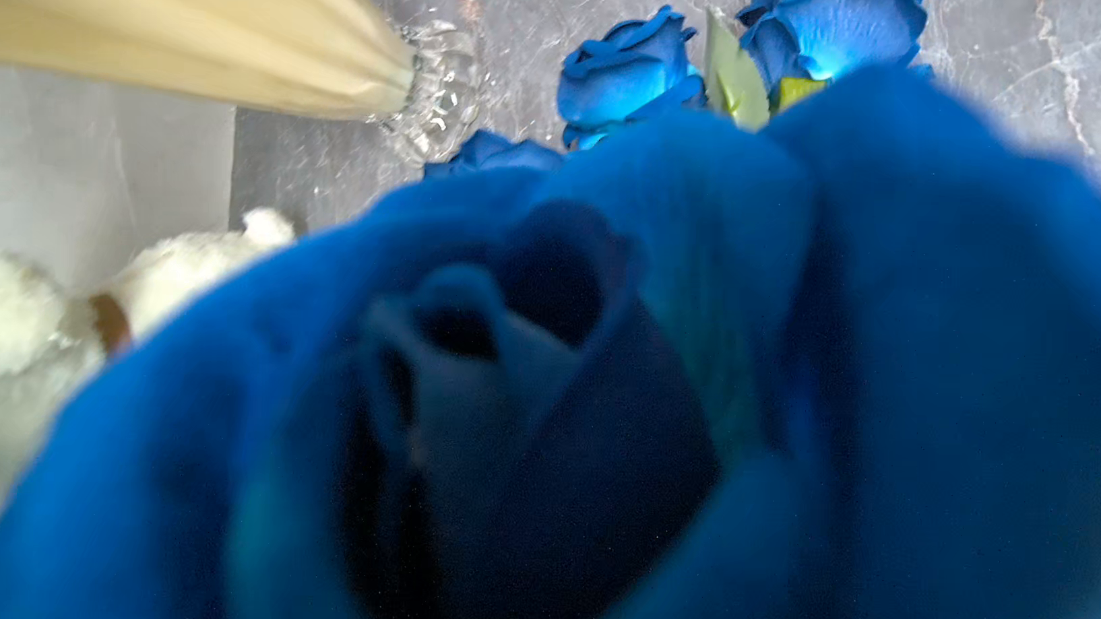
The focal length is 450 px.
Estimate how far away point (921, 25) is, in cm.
14.0
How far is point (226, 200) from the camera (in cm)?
47.9
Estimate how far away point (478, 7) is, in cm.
29.6
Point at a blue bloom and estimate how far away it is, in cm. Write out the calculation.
Pixel: (631, 78)
Edge pixels: (557, 101), (686, 55)
Span in pixels = sqrt((686 - 557)**2 + (101 - 55)**2) = 137 px
Actual span ~ 5.5 cm
Distance from the camera = focal length * actual span / span in pixels = 450 * 5.5 / 137 = 18.1 cm
